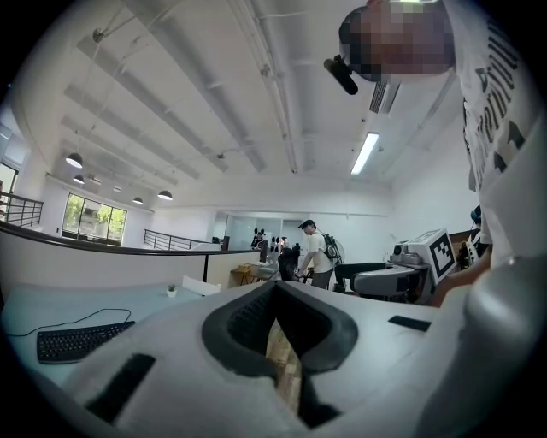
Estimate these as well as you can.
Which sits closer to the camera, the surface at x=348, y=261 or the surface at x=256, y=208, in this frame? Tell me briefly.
Should be the surface at x=348, y=261.

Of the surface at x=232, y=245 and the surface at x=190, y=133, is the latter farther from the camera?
no

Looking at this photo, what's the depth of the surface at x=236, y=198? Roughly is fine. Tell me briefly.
The camera is 4.3m from the surface at x=236, y=198.

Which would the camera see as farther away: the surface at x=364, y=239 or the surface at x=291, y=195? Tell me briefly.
That would be the surface at x=291, y=195.

